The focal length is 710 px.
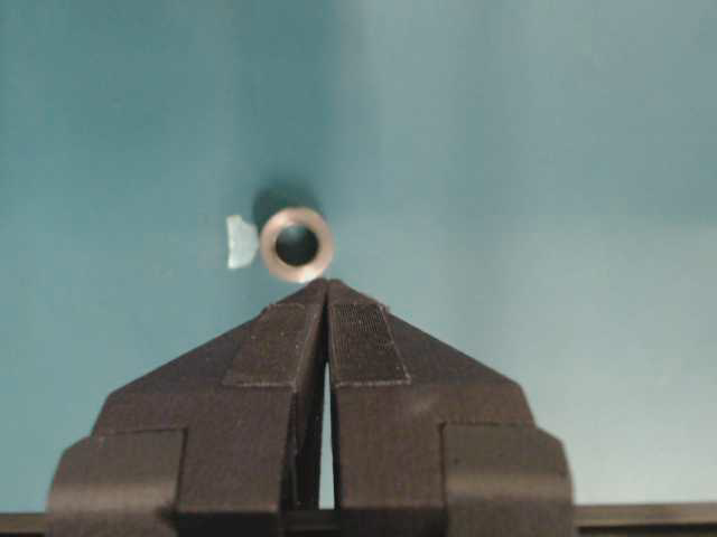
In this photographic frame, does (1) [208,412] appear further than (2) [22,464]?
No

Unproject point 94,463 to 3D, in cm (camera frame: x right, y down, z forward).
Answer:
(-2.5, 2.0, 7.2)

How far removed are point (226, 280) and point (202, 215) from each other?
0.024 m

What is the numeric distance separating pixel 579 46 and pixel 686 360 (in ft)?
0.394

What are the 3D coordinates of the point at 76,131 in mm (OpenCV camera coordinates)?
(-88, -43, 233)

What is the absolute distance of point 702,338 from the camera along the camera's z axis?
260mm

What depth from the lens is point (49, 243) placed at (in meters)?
0.238

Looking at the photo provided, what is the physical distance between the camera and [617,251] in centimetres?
25.0

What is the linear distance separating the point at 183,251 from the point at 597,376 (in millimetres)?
154

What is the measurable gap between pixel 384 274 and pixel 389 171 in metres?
0.035

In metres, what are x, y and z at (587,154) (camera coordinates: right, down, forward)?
(0.083, -0.037, 0.244)

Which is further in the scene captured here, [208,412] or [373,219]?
[373,219]

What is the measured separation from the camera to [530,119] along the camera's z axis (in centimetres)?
24.0

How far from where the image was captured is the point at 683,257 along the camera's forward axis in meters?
0.254

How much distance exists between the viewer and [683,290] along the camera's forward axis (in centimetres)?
25.6

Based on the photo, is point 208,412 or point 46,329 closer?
point 208,412

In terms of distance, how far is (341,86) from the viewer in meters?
0.235

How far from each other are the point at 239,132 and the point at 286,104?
0.018 m

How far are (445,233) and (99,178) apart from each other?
11.7 centimetres

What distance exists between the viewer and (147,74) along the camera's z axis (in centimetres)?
23.1

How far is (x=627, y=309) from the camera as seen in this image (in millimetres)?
255
